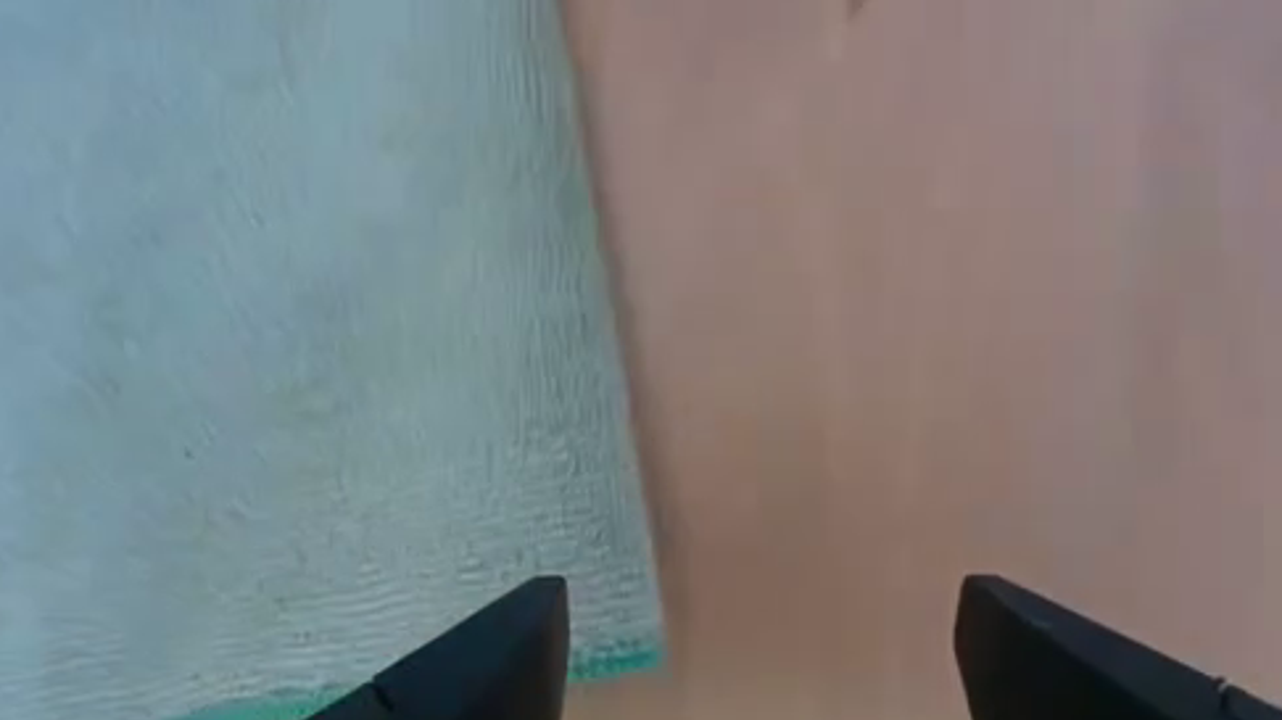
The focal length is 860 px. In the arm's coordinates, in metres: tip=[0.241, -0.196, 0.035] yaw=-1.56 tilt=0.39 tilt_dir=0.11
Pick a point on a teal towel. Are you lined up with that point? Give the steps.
Teal towel: at (230, 428)
Where the gripper would land: (749, 598)
Error right in the picture ≈ -0.096 m
Error up in the picture ≈ 0.031 m
Picture right, in the arm's axes = (cos(yaw), sin(yaw)) = (cos(-1.56), sin(-1.56)) = (0.011, -1.000)
Picture up, in the arm's axes = (-sin(yaw), cos(yaw)) = (1.000, 0.011)
Move = error right × picture right + error up × picture up = -0.096 × (0.011, -1.000) + 0.031 × (1.000, 0.011) = (0.030, 0.096) m
New position = tip + move = (0.241, -0.196) + (0.030, 0.096) = (0.271, -0.100) m
Length of the move = √(0.030² + 0.096²) = 0.101 m
Lined up (within 0.02 m)? 0.101 ≥ 0.02, so no
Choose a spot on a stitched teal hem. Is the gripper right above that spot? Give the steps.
Stitched teal hem: at (605, 660)
Where the gripper would land: (749, 598)
Error right in the picture ≈ -0.026 m
Error up in the picture ≈ -0.011 m
Picture right, in the arm's axes = (cos(yaw), sin(yaw)) = (cos(-1.56), sin(-1.56)) = (0.011, -1.000)
Picture up, in the arm's axes = (-sin(yaw), cos(yaw)) = (1.000, 0.011)
Move = error right × picture right + error up × picture up = -0.026 × (0.011, -1.000) + (-0.011) × (1.000, 0.011) = (-0.011, 0.026) m
New position = tip + move = (0.241, -0.196) + (-0.011, 0.026) = (0.230, -0.170) m
Length of the move = √((-0.011)² + 0.026²) = 0.028 m
Lined up (within 0.02 m)? 0.028 ≥ 0.02, so no
